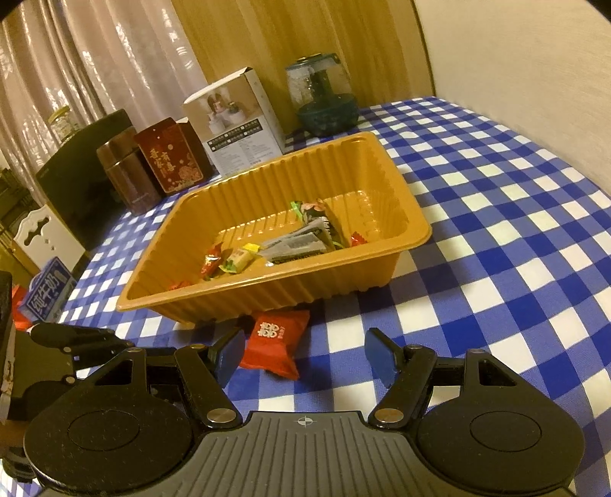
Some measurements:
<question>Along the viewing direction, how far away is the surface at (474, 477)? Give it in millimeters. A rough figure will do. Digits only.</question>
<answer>34</answer>
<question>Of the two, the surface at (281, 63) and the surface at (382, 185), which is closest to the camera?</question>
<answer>surface at (382, 185)</answer>
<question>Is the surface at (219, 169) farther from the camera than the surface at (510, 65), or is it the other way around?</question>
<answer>surface at (219, 169)</answer>
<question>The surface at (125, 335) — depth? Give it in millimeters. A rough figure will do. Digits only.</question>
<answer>292</answer>
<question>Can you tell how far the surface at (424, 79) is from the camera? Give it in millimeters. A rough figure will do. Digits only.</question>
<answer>537</answer>
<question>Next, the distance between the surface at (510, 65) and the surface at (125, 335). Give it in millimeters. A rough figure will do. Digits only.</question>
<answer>662</answer>
